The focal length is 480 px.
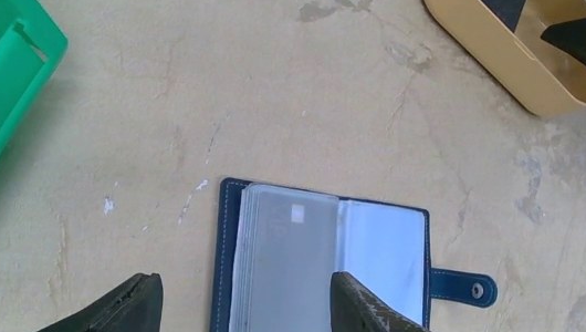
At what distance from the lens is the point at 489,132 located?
0.40m

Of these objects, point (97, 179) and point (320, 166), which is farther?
point (320, 166)

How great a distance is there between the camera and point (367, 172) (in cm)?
33.5

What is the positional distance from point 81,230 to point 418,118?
9.90 inches

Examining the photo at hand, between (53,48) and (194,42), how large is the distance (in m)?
0.09

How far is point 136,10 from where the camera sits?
27.9cm

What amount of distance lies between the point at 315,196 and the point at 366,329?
7.87 inches

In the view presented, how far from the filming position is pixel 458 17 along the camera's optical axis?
375 millimetres

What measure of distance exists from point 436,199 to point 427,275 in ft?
0.20

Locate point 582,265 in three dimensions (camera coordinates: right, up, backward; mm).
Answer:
(258, -89, -429)

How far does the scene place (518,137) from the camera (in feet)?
1.38

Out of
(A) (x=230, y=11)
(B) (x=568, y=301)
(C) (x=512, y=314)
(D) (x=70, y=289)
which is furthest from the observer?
(B) (x=568, y=301)

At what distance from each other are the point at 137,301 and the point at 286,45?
24.2 cm

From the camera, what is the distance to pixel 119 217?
9.78 inches

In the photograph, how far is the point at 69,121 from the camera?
247mm

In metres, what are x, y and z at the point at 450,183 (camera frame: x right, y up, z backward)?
(0.121, -0.014, -0.371)

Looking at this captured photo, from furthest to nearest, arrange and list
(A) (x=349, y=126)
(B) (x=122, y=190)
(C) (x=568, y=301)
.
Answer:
(C) (x=568, y=301)
(A) (x=349, y=126)
(B) (x=122, y=190)

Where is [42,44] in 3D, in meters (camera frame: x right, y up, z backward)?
(-0.112, 0.054, -0.211)

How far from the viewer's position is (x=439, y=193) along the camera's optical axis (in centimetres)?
36.3

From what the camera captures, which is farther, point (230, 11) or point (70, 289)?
point (230, 11)

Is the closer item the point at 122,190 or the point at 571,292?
the point at 122,190

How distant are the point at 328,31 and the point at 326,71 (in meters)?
0.03

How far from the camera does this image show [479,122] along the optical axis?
401 mm
